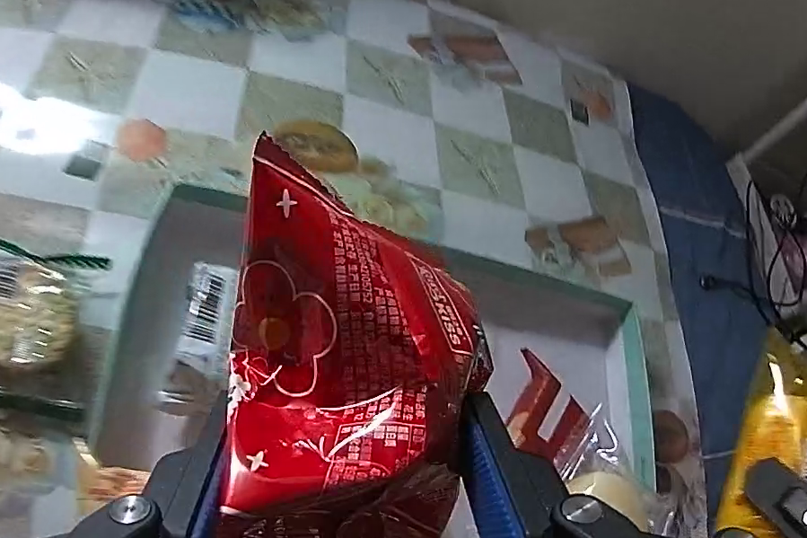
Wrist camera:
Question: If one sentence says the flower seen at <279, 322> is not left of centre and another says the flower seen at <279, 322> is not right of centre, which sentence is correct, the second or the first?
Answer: The second

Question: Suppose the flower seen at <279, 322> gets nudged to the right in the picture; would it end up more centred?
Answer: Yes

